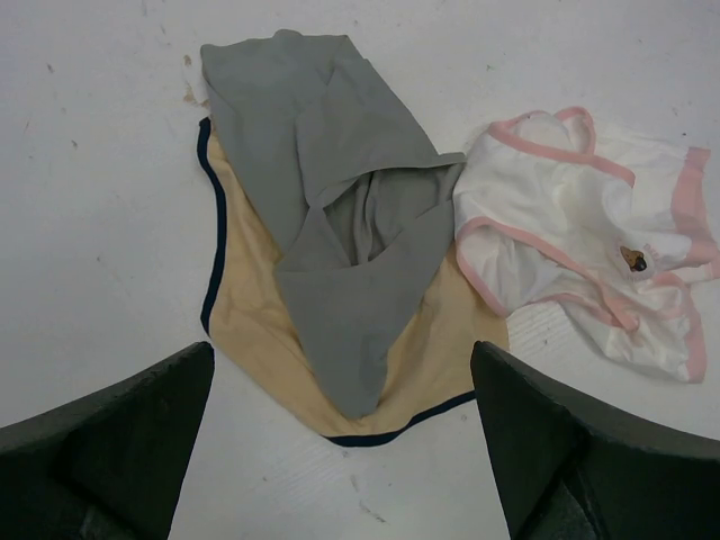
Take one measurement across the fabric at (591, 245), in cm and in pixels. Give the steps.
Actual size: about 15.9 cm
Endpoints: (568, 314), (630, 131)
Apparent size = sqrt((630 - 568)^2 + (314 - 131)^2) = 193 px
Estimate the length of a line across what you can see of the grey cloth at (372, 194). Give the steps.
Actual size: about 16.0 cm
Endpoints: (272, 235), (464, 158)
Apparent size = sqrt((464 - 272)^2 + (235 - 158)^2) = 207 px
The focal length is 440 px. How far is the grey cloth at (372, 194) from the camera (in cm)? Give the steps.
Depth = focal length * actual size / apparent size = 440 * 16.0 / 207 = 34.0 cm
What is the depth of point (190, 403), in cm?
12.5
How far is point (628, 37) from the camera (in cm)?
36.1
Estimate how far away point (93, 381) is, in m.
0.315
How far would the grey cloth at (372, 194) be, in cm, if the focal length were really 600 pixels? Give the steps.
Depth = focal length * actual size / apparent size = 600 * 16.0 / 207 = 46.4 cm
